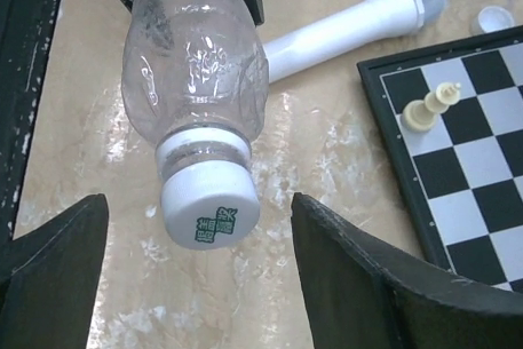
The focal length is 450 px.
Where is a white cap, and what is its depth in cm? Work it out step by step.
Location: (494, 18)
Edge pixels: (472, 23), (511, 14)
Size in pixels = √((511 - 472)² + (23 - 14)²) = 40 px
True size ≈ 3.5 cm
Distance = focal length · true size / size in pixels = 450 · 3.5 / 40 = 39.4 cm
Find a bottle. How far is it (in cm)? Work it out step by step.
Location: (195, 64)
Edge pixels: (122, 95), (262, 47)
Size in pixels = √((262 - 122)² + (95 - 47)²) = 148 px
True size ≈ 5.4 cm
Distance = focal length · true size / size in pixels = 450 · 5.4 / 148 = 16.4 cm
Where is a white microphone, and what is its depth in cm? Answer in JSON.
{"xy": [411, 1], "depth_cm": 36.1}
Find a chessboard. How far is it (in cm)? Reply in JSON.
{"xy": [480, 175], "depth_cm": 34.7}
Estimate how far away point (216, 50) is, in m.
0.152
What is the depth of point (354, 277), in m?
0.089
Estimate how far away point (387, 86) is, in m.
0.368
